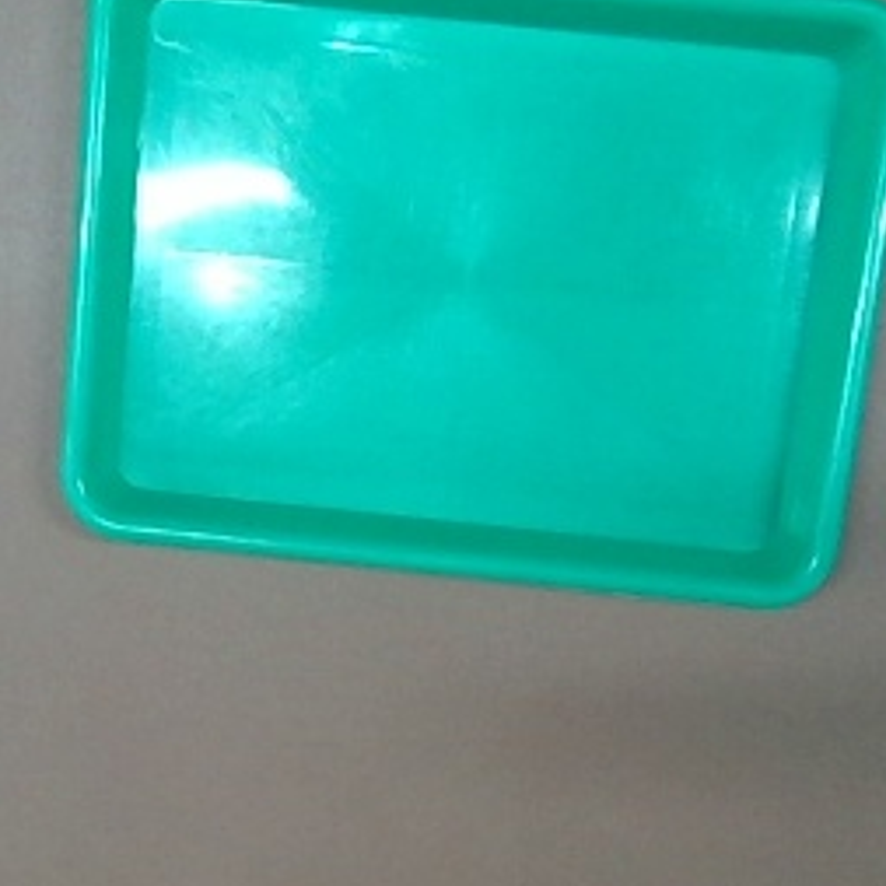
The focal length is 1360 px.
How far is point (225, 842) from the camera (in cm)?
64.4
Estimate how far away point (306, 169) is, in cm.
58.7
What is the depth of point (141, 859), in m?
0.65
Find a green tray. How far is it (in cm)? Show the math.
Location: (485, 260)
Opposite edges: (81, 232), (873, 305)
Apparent size = sqrt((873 - 81)**2 + (305 - 232)**2) = 795 px
Real size ~ 33.4 cm
Distance from the camera = focal length * real size / apparent size = 1360 * 33.4 / 795 = 57.1 cm
